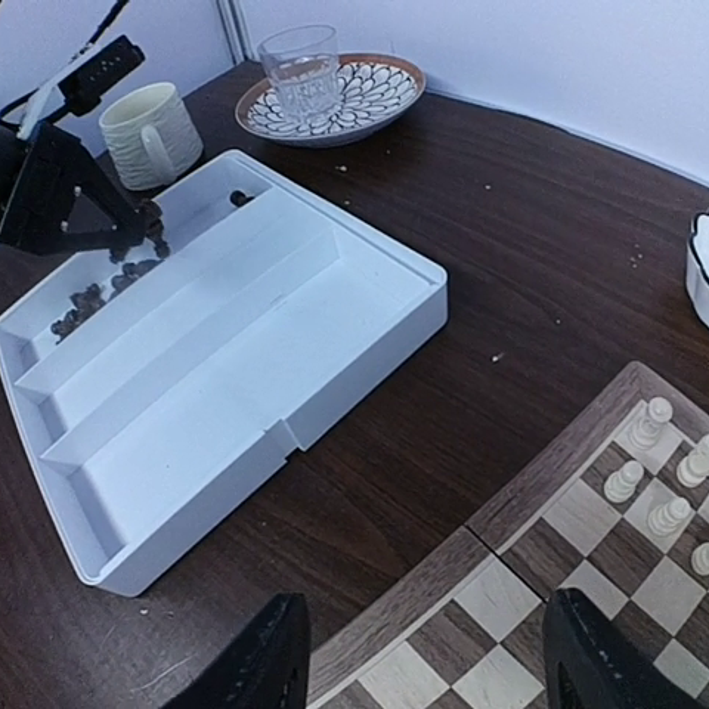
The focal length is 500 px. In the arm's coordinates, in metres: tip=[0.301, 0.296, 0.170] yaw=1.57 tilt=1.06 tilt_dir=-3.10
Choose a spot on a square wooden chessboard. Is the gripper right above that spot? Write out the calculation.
Square wooden chessboard: pixel (449, 641)
Where the gripper would land: (448, 649)
Error right in the picture ≈ 0.001 m
Error up in the picture ≈ 0.003 m
Picture right, in the arm's axes = (cos(yaw), sin(yaw)) = (cos(1.57), sin(1.57)) = (0.001, 1.000)
Picture up, in the arm's axes = (-sin(yaw), cos(yaw)) = (-1.000, 0.001)
Move = error right × picture right + error up × picture up = 0.001 × (0.001, 1.000) + 0.003 × (-1.000, 0.001) = (-0.003, 0.001) m
New position = tip + move = (0.301, 0.296) + (-0.003, 0.001) = (0.298, 0.297) m
Distance to move = √((-0.003)² + 0.001²) = 0.003 m
Lined up (within 0.02 m)? 0.003 < 0.02, so yes
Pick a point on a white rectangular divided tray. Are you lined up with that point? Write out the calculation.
White rectangular divided tray: pixel (282, 306)
Where the gripper would land: (448, 649)
Error right in the picture ≈ -0.110 m
Error up in the picture ≈ 0.223 m
Picture right, in the arm's axes = (cos(yaw), sin(yaw)) = (cos(1.57), sin(1.57)) = (0.001, 1.000)
Picture up, in the arm's axes = (-sin(yaw), cos(yaw)) = (-1.000, 0.001)
Move = error right × picture right + error up × picture up = -0.110 × (0.001, 1.000) + 0.223 × (-1.000, 0.001) = (-0.223, -0.110) m
New position = tip + move = (0.301, 0.296) + (-0.223, -0.110) = (0.078, 0.186) m
Distance to move = √((-0.223)² + (-0.110)²) = 0.249 m
Lined up (within 0.02 m)? 0.249 ≥ 0.02, so no
